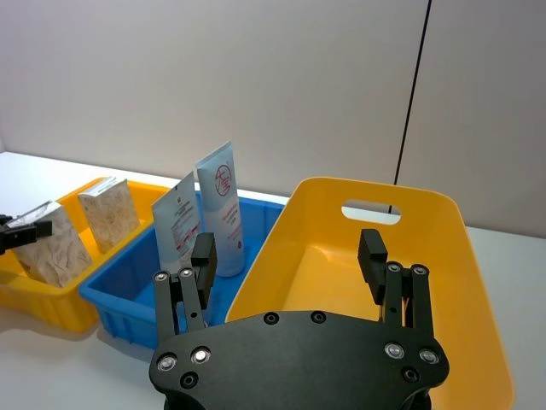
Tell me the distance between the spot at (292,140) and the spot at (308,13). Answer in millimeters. Measured point to point, the spot at (292,140) and the spot at (308,13) are 200 mm apart.
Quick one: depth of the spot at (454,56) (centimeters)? The spot at (454,56) has a depth from the camera of 45.4 cm.
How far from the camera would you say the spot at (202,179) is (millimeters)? The distance from the camera to the spot at (202,179) is 366 mm.
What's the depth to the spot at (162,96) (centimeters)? From the lens, the spot at (162,96) is about 63.2 cm away.
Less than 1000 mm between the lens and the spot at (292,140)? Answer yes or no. Yes
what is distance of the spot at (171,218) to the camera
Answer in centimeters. The distance between the lens and the spot at (171,218) is 30.4 cm.
